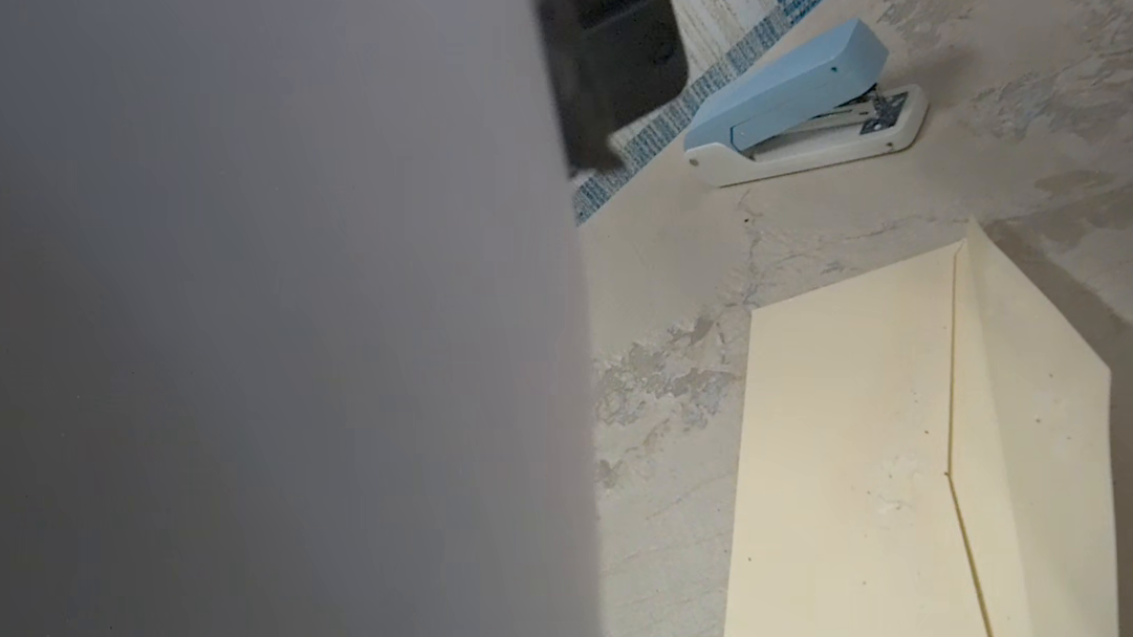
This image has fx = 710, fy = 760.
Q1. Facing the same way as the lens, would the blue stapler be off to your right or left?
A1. right

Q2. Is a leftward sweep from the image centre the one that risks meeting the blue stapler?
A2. no

